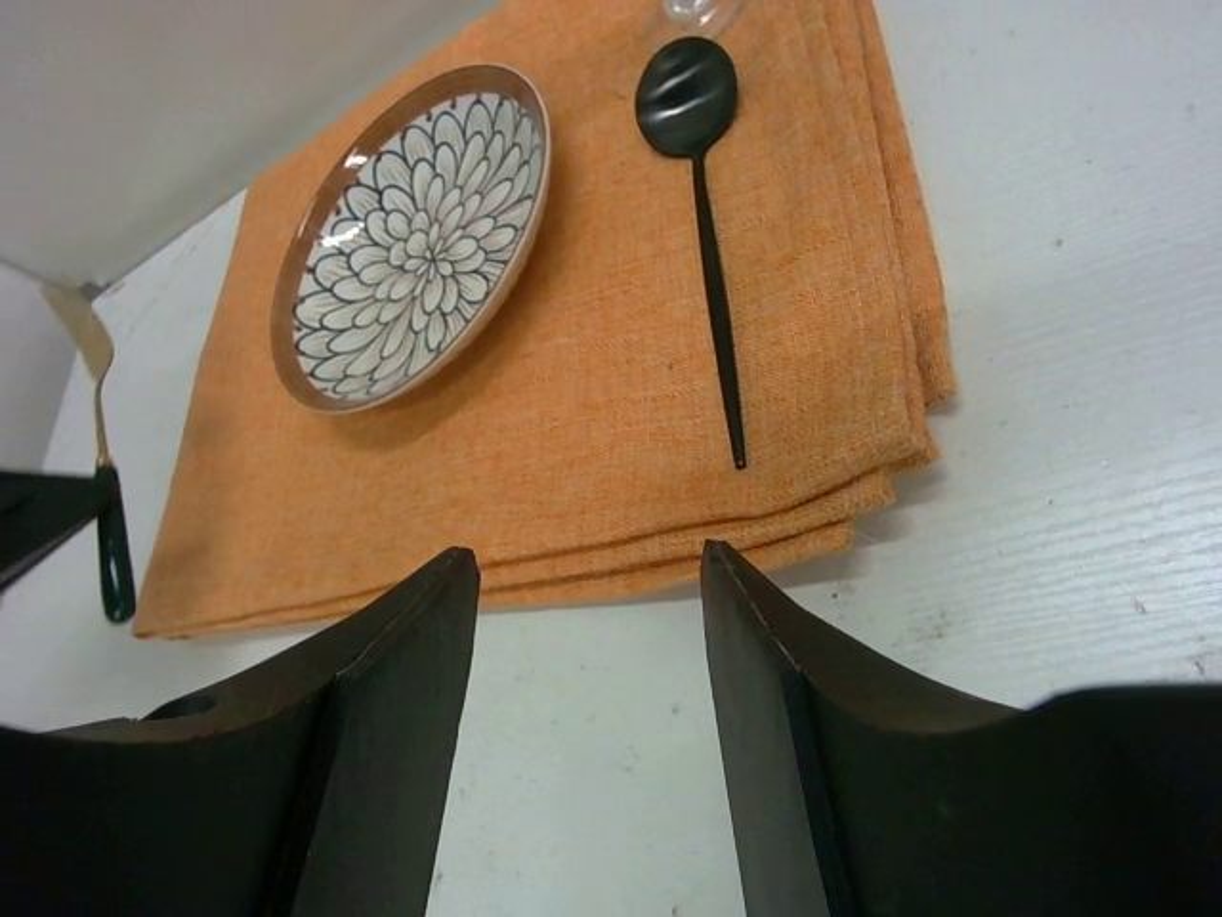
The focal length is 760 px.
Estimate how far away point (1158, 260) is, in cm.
22.8
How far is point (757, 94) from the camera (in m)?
0.32
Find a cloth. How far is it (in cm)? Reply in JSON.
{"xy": [566, 449], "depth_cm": 31.4}
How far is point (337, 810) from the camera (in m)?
0.07
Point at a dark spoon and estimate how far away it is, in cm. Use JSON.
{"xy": [690, 85], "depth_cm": 32.5}
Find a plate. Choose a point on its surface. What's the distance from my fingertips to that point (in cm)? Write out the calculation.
Where the fingertips would meet: at (588, 562), depth: about 14.9 cm
Plate: at (409, 249), depth: about 43.2 cm
Ahead = object depth - fingertip depth = 43.2 - 14.9 = 28.3 cm
Right of the fingertips: about -11.2 cm
Down from the fingertips: about -14.2 cm
Straight-line distance = sqrt(ahead^2 + right^2 + down^2) = sqrt(28.3^2 + (-11.2)^2 + (-14.2)^2) = 33.6 cm
